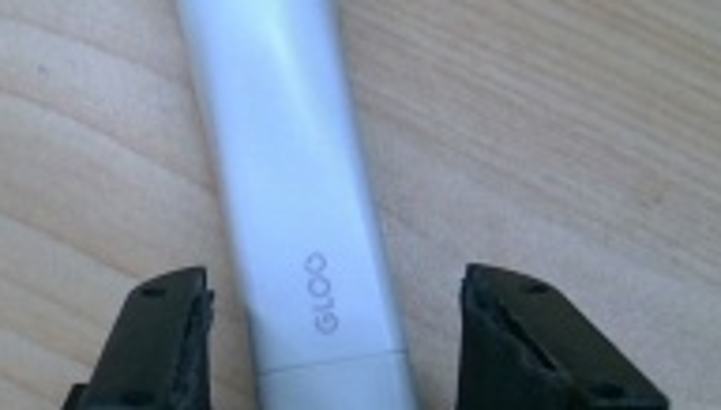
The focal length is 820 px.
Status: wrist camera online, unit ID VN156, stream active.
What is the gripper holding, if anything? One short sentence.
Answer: The gripper isn't holding anything.
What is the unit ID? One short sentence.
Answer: The unit ID is VN156.
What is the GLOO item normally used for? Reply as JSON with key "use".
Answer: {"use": "sticking things together"}
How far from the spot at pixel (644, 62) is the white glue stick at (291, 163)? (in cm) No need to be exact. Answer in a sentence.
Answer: The estimated distance from the spot at pixel (644, 62) to the white glue stick at (291, 163) is 7 centimeters.
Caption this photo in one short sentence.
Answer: A pale GLOO-branded stick lies on a wood-grain surface between two black gripper fingers.
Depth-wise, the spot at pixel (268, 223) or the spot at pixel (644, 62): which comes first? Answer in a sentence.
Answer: In the comparison between the spot at pixel (268, 223) and the spot at pixel (644, 62), the closer to the camera is the spot at pixel (268, 223).
